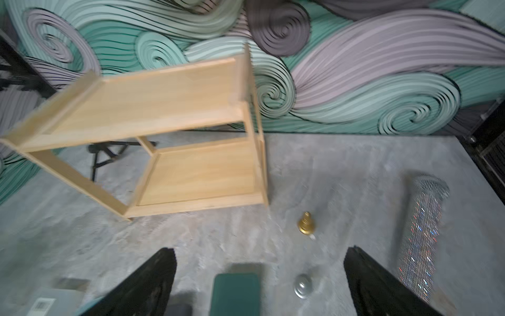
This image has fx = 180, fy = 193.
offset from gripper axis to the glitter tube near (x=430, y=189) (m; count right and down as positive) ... [+0.31, +0.10]
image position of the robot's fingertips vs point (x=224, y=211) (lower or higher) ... lower
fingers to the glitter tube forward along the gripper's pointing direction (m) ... 0.20
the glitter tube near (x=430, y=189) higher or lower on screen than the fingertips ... higher
